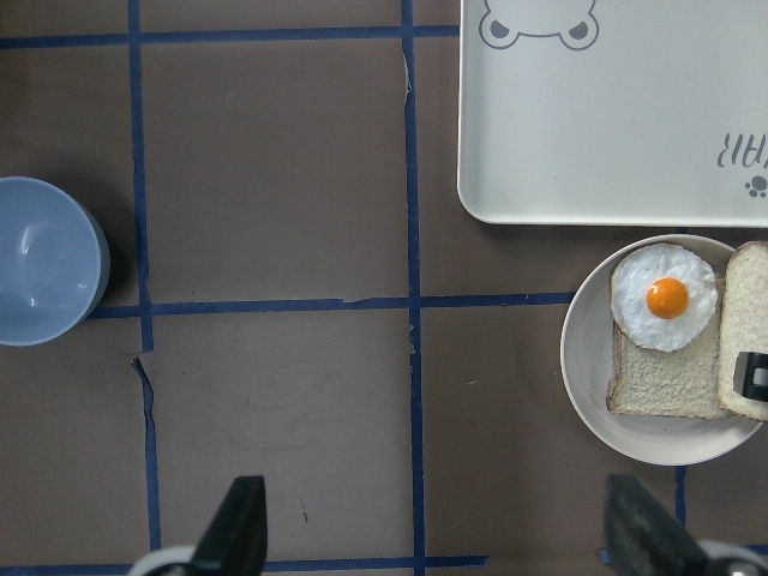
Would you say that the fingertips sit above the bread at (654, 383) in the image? No.
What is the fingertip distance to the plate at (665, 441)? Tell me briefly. My estimate: 0.416 m.
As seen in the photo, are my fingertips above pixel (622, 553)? Yes.
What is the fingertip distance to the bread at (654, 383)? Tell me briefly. My estimate: 0.392 m.
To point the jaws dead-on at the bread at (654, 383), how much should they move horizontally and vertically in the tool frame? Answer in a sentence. To line the gripper up with the bread at (654, 383) in its own frame, it should move 0.221 m to the right and 0.058 m down.
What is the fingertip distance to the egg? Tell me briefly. My estimate: 0.380 m.
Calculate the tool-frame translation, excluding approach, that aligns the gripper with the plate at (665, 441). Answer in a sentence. Go 0.235 m to the right and 0.112 m down.
